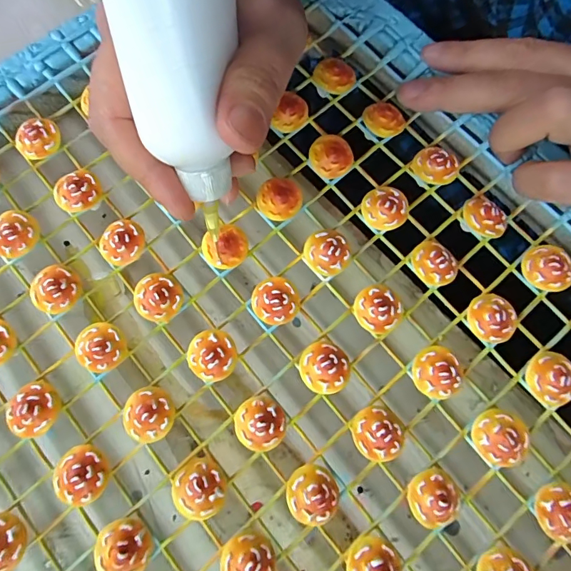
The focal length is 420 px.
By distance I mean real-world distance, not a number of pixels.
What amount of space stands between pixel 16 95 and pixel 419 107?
19.3 centimetres

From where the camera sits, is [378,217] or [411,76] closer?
[378,217]

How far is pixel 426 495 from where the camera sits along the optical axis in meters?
0.166

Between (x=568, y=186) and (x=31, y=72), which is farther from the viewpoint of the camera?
(x=31, y=72)

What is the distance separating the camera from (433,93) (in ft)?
0.630

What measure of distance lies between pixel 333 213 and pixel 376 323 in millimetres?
70

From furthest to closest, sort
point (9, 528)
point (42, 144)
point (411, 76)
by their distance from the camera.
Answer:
point (411, 76) → point (42, 144) → point (9, 528)

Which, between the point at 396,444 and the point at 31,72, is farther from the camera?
the point at 31,72

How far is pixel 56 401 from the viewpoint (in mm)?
163

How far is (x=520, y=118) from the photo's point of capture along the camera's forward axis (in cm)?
16.9

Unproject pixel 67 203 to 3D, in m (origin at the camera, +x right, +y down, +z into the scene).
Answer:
(-0.096, -0.036, 0.175)

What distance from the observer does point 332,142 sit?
0.189 metres

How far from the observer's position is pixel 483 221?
7.31 inches

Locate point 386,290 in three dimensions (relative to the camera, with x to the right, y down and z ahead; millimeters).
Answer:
(41, 1, 180)

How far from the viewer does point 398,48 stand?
0.682ft

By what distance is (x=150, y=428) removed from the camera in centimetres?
16.4

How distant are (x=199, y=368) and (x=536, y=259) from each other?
148 millimetres

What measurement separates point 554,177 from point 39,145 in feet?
0.711

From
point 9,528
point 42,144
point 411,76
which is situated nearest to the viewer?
point 9,528

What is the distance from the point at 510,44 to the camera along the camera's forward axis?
18.6 centimetres

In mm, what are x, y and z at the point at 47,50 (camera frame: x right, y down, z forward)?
(-119, -117, 193)

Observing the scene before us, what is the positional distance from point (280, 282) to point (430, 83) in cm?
11.7

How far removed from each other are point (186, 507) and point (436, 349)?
113 millimetres
